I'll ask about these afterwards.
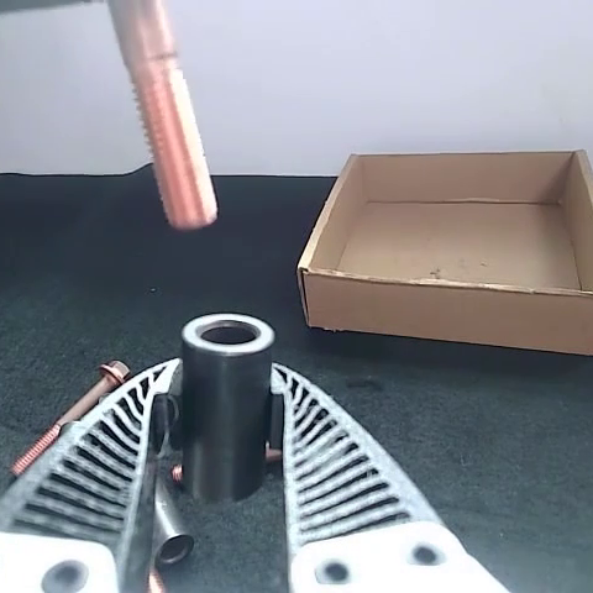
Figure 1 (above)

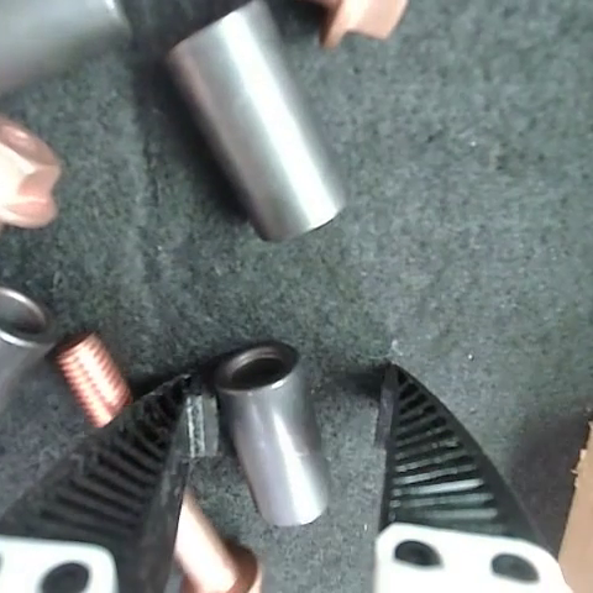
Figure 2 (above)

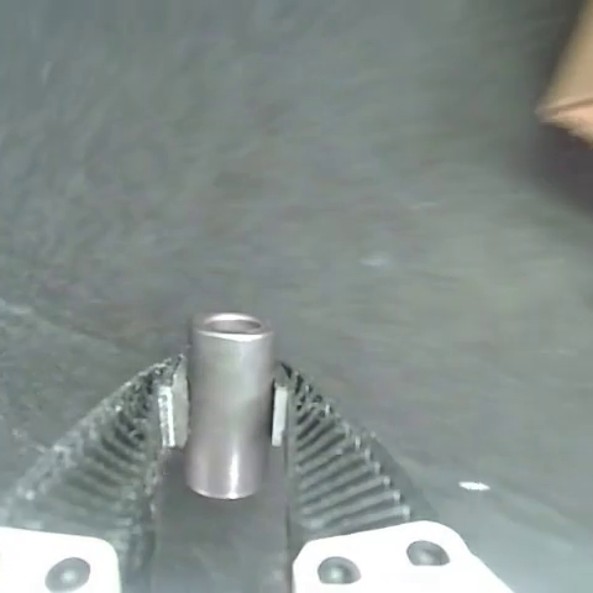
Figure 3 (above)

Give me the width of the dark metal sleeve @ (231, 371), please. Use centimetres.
1.7 centimeters.

